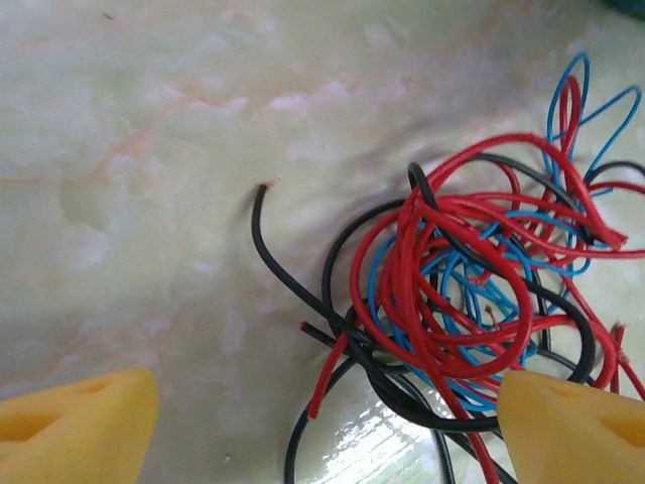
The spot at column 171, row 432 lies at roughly twelve centimetres from the camera.
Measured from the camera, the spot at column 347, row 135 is sixteen centimetres away.
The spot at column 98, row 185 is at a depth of thirteen centimetres.
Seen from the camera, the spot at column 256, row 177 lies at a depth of fifteen centimetres.
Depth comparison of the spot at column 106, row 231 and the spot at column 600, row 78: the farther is the spot at column 600, row 78.
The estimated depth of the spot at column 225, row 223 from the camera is fourteen centimetres.
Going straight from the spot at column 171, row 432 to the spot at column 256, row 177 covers nine centimetres.
